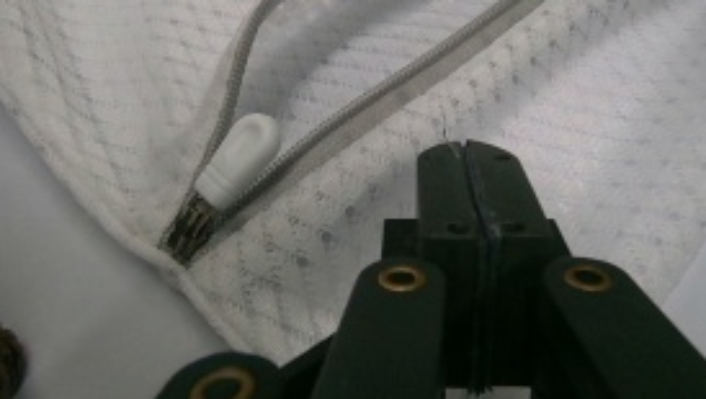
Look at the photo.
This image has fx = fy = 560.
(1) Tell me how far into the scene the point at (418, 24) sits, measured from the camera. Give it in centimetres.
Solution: I'd estimate 13.2 cm.
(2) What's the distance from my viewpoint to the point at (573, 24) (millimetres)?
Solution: Close to 124 mm.
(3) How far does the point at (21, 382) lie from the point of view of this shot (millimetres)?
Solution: The point at (21, 382) sits about 111 mm away.
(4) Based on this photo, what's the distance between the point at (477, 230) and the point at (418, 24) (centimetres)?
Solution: Looks like 7.3 cm.
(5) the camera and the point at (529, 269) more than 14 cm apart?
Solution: No.
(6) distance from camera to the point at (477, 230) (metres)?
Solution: 0.076 m.
